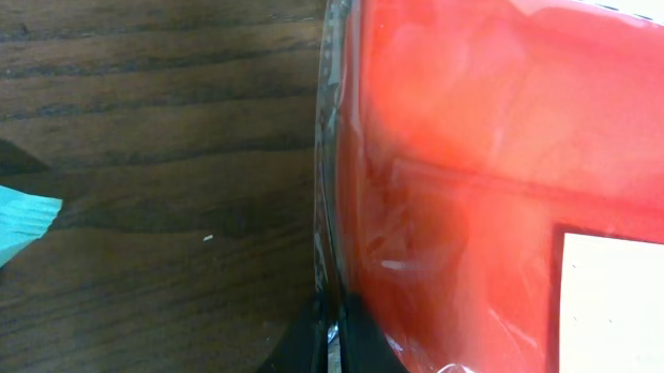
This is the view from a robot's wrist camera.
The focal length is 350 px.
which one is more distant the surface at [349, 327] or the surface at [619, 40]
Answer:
the surface at [619, 40]
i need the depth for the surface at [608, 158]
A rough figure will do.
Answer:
4 inches
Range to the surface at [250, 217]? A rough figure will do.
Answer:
4 inches
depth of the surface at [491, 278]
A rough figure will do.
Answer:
4 inches
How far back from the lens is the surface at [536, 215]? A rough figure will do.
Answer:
4 inches
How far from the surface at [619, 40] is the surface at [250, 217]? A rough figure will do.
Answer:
5 inches
